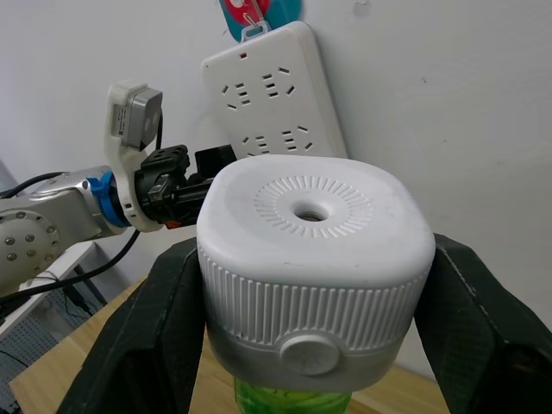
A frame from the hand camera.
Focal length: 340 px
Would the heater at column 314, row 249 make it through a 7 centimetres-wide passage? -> yes
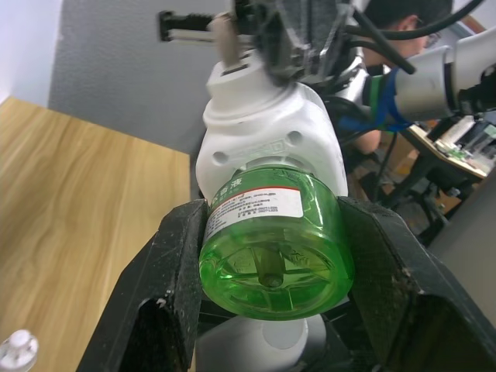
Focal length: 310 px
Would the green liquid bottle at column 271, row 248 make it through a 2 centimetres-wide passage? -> no
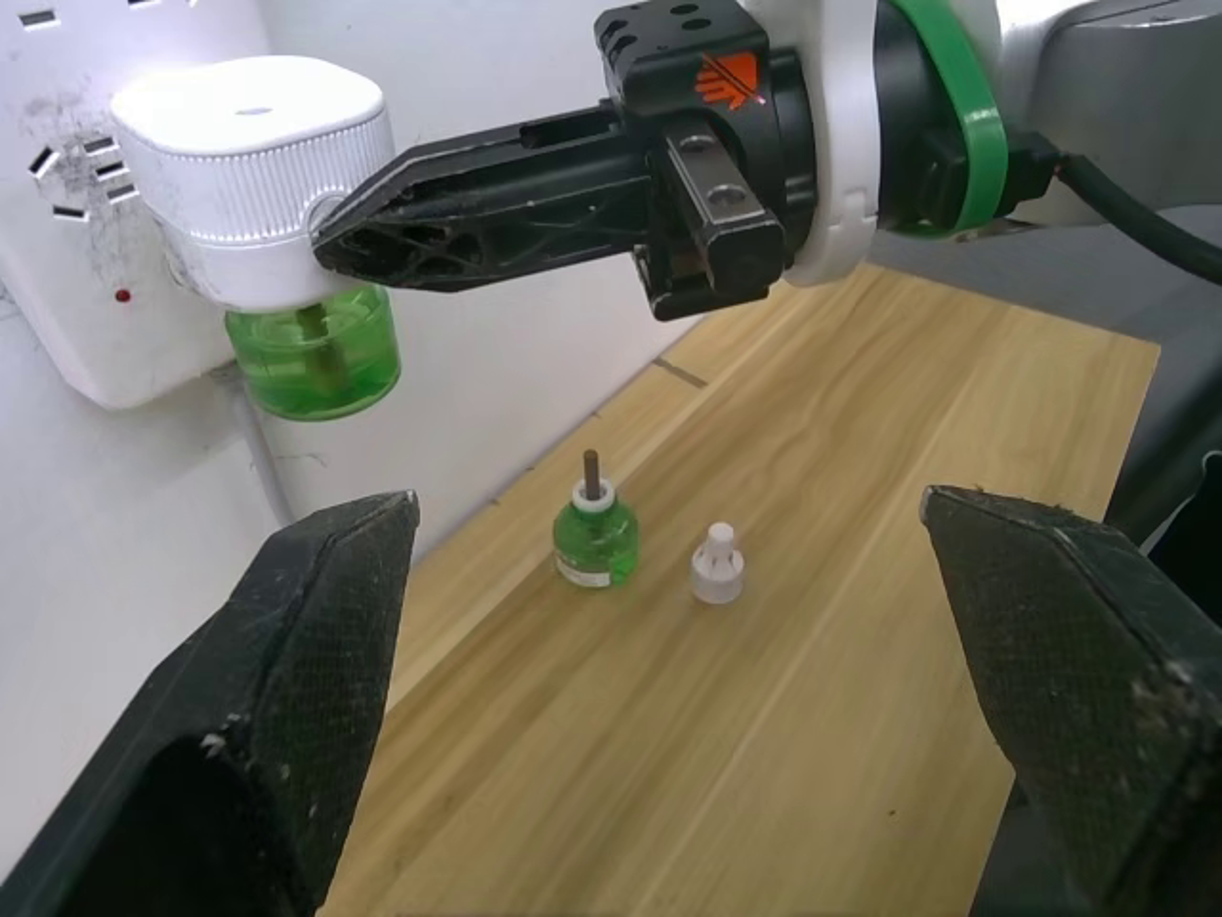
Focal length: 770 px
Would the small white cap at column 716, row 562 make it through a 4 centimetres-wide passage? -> yes
